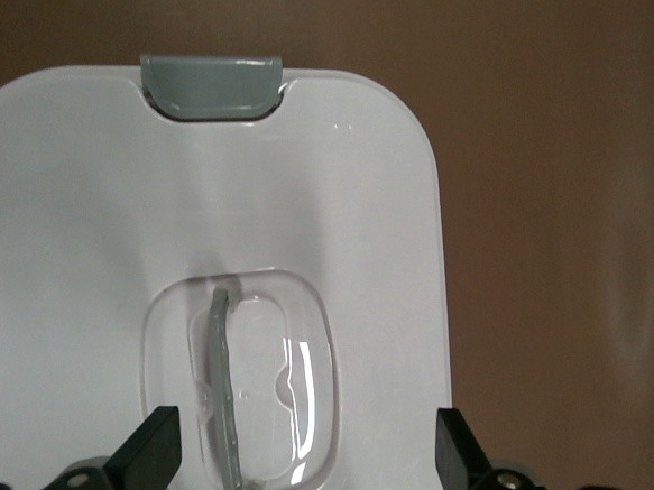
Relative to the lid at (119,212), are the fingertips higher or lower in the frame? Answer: Lower
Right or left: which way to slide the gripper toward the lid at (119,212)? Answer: Left
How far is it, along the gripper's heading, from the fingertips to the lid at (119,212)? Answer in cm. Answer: Approx. 4cm
